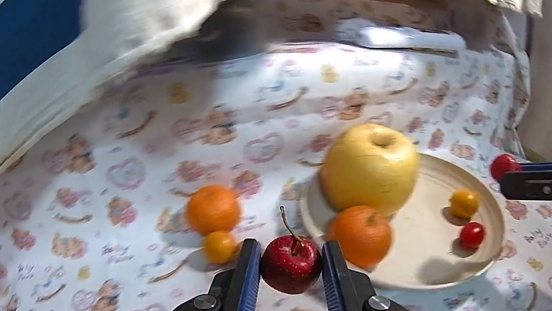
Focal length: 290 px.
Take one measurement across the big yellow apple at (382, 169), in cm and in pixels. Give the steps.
Real size ≈ 8.3 cm
Edge pixels: (323, 164), (417, 172)
Size in the image = √((417 - 323)² + (172 - 164)²) = 94 px
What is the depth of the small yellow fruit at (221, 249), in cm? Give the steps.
Real size ≈ 2.7 cm
Edge pixels: (209, 233), (229, 260)
Size in the image = √((229 - 209)² + (260 - 233)²) = 34 px
Distance = focal length × real size / size in the image = 290 × 2.7 / 34 = 23.0 cm
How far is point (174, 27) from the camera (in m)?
0.12
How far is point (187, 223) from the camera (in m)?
0.27
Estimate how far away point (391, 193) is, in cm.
22.4
